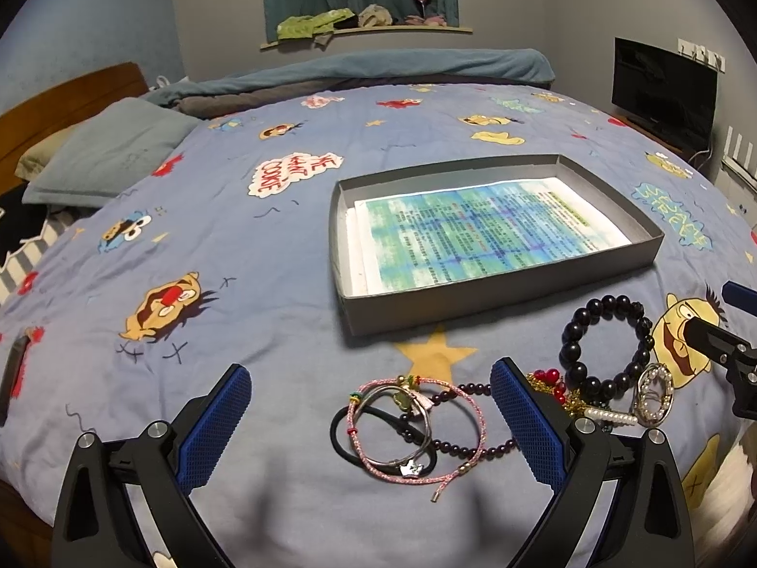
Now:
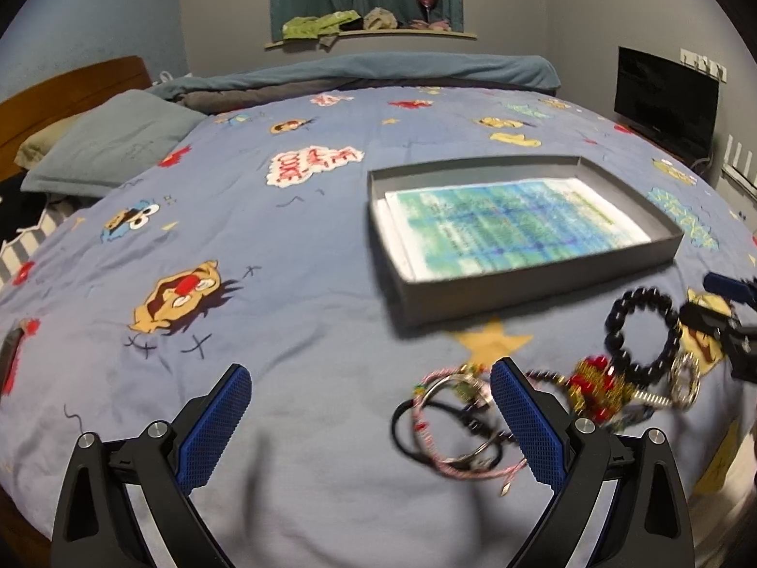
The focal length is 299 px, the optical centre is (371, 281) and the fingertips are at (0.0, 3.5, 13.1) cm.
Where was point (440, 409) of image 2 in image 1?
[377, 416]
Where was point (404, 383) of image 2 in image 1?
[345, 390]
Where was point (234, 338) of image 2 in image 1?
[206, 345]
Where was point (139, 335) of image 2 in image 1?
[129, 342]
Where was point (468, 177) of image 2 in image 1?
[440, 181]
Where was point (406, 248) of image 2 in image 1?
[364, 259]
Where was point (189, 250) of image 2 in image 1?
[176, 261]
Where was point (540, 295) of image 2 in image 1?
[496, 304]
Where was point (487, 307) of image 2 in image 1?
[435, 317]
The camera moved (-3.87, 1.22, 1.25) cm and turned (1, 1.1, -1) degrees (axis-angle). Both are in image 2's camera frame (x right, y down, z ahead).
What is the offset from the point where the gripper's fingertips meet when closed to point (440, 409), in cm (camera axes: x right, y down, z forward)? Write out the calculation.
Match in image 1: (377, 416)
Lens distortion: too large to triangulate
Estimated depth ≈ 14.9 cm
Right of the camera ≈ 3.7 cm
Down from the camera ≈ 6.9 cm
Offset = (right, down, depth) - fingertips = (3.7, 6.9, 14.9) - (0.0, 3.5, 13.1) = (3.7, 3.4, 1.8) cm
Would closing now pinch that exact spot? no
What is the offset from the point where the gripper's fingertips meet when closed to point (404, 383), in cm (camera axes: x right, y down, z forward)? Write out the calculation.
Match in image 1: (345, 390)
Lens distortion: small
Corrected for the turn = (345, 390) rotated by (-1, -1.1, 1) degrees = (337, 396)
Parallax in x = 337 - 404 = -67 px
Pixels from centre = 337 - 371 = -34 px
Depth = (focal length · move right - pixels from centre · move ahead) / parallax = (299 · (-3.87) - (-34) · 1.25) / (-67) = (-1157.13 - (-42.5)) / (-67) = -1114.63 / (-67) = 16.6 cm
Right of the camera ≈ 1.9 cm
Down from the camera ≈ 6.0 cm
Offset = (right, down, depth) - fingertips = (1.9, 6.0, 16.6) - (0.0, 3.5, 13.1) = (1.9, 2.5, 3.5) cm
Would closing now pinch that exact spot? no
